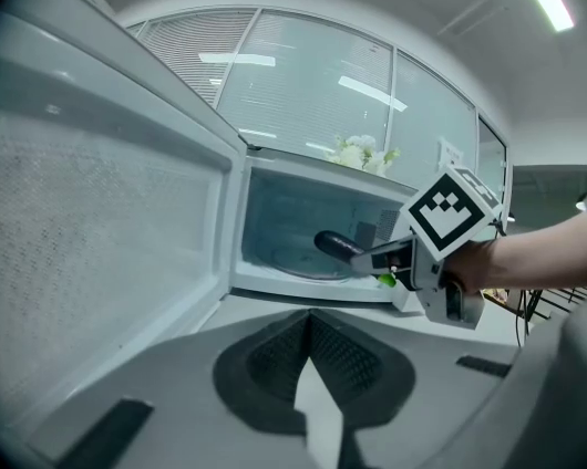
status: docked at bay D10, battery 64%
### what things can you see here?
an open microwave, a dark rounded object held by a gripper, a cube with a black and white marker, some white flowers, a person's arm and windows with blinds.

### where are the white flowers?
on top of the microwave

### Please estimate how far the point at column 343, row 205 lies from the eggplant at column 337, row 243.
11.7in.

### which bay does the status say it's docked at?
bay D10

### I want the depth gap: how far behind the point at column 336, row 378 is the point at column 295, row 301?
9.1in.

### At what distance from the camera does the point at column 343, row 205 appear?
20.8in.

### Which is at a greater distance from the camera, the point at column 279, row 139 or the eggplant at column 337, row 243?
The point at column 279, row 139.

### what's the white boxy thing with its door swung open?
a microwave

